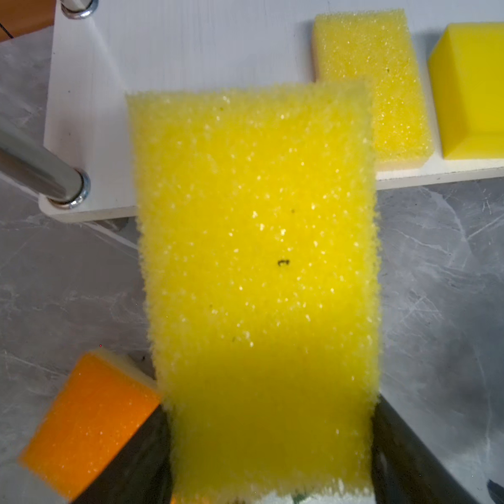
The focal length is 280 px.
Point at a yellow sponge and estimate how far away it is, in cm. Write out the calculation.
Pixel: (257, 195)
Opposite edges: (147, 300), (377, 283)
Apparent span = √((377 - 147)² + (300 - 283)²) = 231 px
True span ≈ 6.6 cm
Depth = focal length · true span / apparent span = 280 · 6.6 / 231 = 8.0 cm
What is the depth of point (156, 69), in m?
0.227
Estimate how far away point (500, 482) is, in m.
0.223
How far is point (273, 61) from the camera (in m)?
0.229
